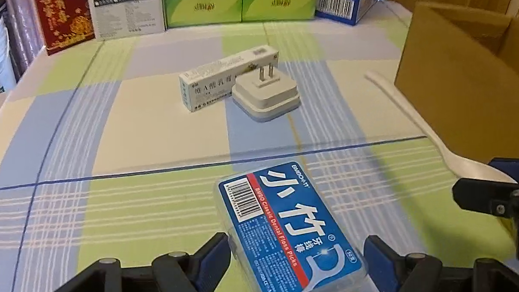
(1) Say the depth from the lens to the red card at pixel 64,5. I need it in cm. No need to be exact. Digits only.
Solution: 37
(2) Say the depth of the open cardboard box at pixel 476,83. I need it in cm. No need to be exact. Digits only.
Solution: 27
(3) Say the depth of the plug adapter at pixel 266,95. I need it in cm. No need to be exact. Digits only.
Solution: 33
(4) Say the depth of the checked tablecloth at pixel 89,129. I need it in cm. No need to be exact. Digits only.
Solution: 31
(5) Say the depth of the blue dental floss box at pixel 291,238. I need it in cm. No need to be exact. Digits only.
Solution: 14
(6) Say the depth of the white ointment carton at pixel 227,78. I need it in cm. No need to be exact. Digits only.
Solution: 35
